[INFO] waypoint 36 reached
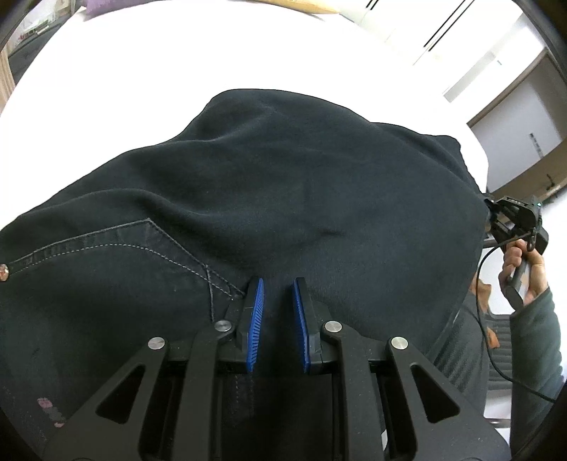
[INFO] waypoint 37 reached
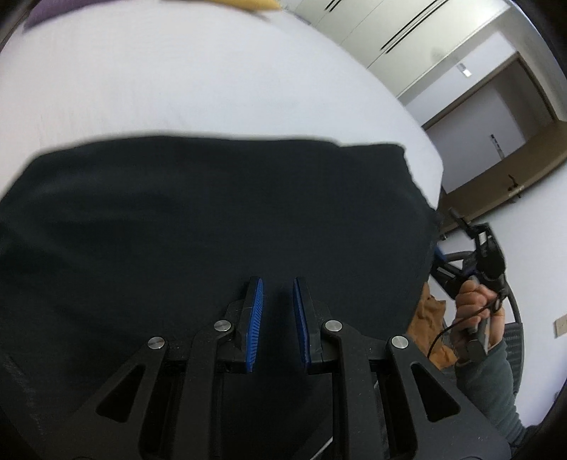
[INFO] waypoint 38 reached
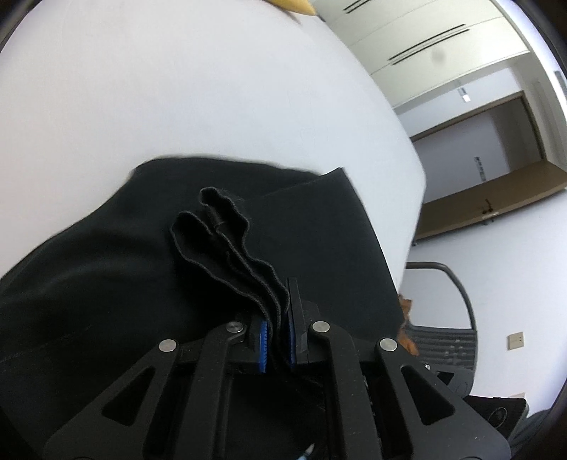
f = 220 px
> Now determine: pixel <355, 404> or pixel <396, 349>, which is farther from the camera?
Pixel <396, 349> is the farther one.
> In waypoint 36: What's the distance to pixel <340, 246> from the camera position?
Maybe 12.8 centimetres.
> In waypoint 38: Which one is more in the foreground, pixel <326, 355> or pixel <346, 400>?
Closer: pixel <346, 400>
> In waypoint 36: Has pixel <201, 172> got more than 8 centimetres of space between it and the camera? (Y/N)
Y.
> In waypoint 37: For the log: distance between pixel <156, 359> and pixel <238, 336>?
About 3.1 centimetres apart.
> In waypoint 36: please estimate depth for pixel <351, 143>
It's roughly 15.1 centimetres from the lens.
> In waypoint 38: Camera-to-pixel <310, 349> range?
Estimated at 7.1 centimetres.
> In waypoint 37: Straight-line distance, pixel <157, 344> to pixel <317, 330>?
Straight line: 5.9 centimetres.
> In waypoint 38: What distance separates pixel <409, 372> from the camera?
Roughly 5.2 centimetres from the viewpoint.
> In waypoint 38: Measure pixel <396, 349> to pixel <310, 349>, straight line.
About 3.2 centimetres.
